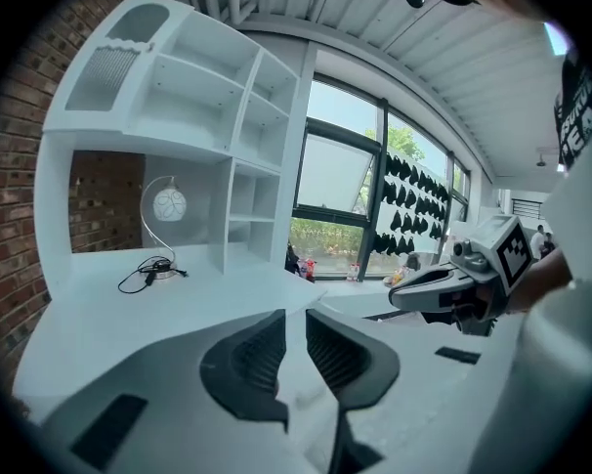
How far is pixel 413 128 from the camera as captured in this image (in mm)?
1543

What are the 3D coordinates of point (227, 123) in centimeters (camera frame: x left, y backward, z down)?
(31.9, -55.4, -52.7)

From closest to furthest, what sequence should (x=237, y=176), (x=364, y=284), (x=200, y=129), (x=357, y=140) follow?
(x=200, y=129) < (x=237, y=176) < (x=357, y=140) < (x=364, y=284)

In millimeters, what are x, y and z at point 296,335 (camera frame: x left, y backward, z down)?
(-2, -519, 390)

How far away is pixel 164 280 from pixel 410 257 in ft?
7.666

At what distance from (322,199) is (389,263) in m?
1.304

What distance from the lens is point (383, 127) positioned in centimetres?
136.5

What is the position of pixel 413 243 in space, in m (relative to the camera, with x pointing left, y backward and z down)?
(-1.702, -1.810, 0.096)

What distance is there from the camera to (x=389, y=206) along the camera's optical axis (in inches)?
64.92

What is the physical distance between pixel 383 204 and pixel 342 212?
62.3 cm

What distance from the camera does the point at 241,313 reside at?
16.09 inches

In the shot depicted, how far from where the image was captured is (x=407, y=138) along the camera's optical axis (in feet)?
5.109

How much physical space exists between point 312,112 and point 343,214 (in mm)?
1106

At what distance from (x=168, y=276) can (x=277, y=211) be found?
23.92 inches

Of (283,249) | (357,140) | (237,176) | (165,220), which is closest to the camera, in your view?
(165,220)

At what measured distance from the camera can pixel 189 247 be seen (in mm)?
683

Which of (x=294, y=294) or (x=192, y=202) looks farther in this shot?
(x=192, y=202)

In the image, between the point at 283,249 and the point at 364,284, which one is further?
the point at 364,284

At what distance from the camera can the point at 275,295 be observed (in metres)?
0.534

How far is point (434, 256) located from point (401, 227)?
1.140 meters

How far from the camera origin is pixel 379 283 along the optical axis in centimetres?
162.3

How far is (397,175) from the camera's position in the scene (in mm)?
1591
